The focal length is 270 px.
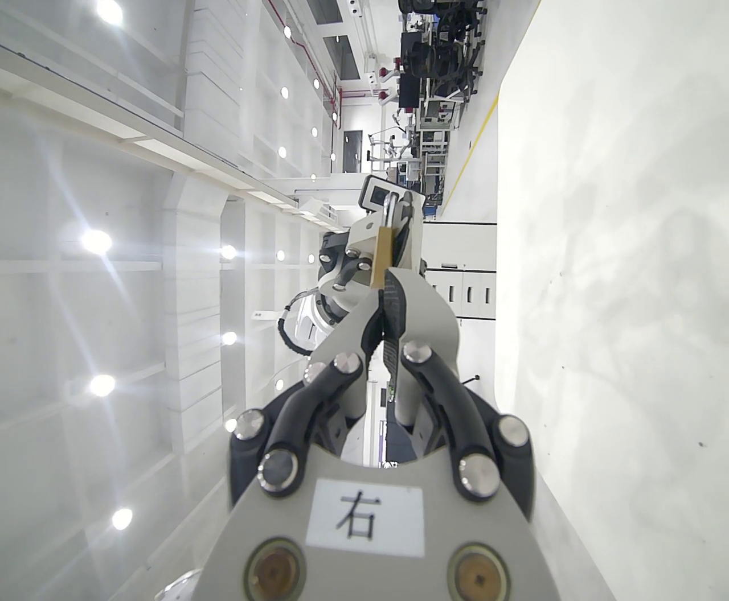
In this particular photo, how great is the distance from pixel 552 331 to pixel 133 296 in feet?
12.328

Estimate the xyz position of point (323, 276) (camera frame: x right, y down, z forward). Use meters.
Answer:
(-0.033, -0.007, 0.214)

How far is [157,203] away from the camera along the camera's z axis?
3050 mm

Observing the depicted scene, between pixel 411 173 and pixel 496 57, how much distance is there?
299.1cm

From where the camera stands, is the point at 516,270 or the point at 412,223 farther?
the point at 516,270

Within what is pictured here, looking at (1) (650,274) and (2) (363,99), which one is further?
(2) (363,99)

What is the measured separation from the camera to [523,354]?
1.268ft

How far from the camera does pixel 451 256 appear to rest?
2.232m

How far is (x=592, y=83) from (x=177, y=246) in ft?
12.473

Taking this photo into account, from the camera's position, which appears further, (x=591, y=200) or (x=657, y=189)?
(x=591, y=200)

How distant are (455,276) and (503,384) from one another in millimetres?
1835

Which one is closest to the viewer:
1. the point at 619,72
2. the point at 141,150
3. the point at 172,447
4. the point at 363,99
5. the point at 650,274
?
the point at 650,274

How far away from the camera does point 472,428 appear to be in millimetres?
65

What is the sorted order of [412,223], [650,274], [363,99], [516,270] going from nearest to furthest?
[412,223] < [650,274] < [516,270] < [363,99]

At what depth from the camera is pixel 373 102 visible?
597.2 centimetres

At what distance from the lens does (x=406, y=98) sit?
404.7 centimetres

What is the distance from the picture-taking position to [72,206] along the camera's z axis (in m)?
2.279

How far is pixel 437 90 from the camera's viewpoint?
3868 millimetres

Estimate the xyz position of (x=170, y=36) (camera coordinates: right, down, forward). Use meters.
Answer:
(-2.254, -2.851, 2.838)

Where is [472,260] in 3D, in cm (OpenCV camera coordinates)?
(86.9, -19.6, 220.5)

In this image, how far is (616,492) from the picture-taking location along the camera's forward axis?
0.194m

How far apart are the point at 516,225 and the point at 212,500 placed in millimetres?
5261

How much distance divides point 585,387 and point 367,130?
6870mm
